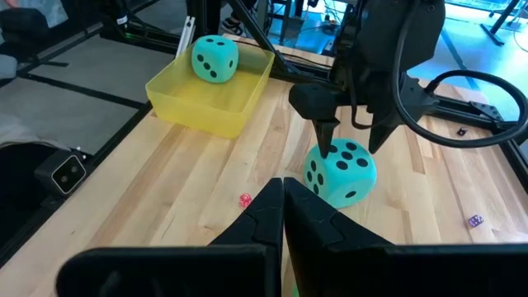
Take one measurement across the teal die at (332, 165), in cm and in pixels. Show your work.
Physical size ≈ 10.7 cm
Edge pixels: (311, 149), (369, 192)
Size in the image = √((369 − 311)² + (192 − 149)²) = 72 px
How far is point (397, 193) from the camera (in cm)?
45.3
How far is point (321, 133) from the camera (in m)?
0.348
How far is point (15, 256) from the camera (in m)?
0.317
